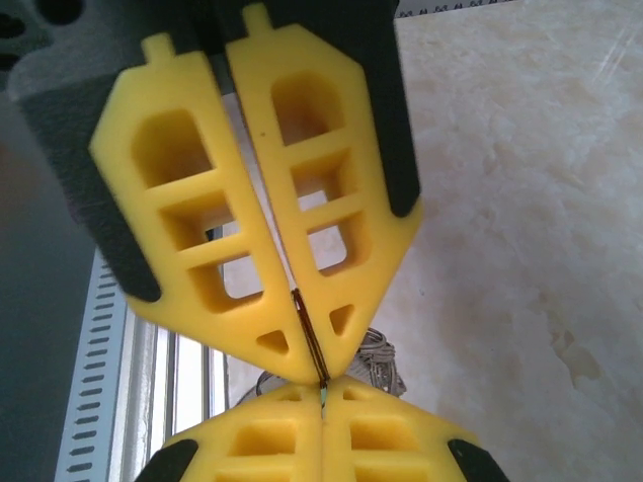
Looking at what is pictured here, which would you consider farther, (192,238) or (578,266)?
(578,266)

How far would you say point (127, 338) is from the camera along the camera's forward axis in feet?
1.134

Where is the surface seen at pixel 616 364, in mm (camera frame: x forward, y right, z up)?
(306, 230, -96)

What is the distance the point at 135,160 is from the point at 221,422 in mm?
46

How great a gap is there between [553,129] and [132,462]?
519mm

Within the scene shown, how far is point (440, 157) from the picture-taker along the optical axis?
17.07 inches

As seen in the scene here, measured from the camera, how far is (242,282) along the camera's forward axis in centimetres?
36.2

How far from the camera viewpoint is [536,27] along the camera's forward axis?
55.2 centimetres

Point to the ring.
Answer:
(307, 332)

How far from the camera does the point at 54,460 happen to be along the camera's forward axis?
29.7cm

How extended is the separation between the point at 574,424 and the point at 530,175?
240mm

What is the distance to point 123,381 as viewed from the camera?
1.068 ft

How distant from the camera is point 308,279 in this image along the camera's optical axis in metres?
0.070

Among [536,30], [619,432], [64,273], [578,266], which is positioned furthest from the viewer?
[536,30]

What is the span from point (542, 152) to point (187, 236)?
454mm

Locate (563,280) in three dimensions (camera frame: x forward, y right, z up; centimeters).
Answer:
(34.6, 21.2, -3.5)

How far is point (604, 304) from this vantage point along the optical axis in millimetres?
332

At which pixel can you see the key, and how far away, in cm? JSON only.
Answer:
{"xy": [324, 399], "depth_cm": 7.8}

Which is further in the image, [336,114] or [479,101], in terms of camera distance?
[479,101]
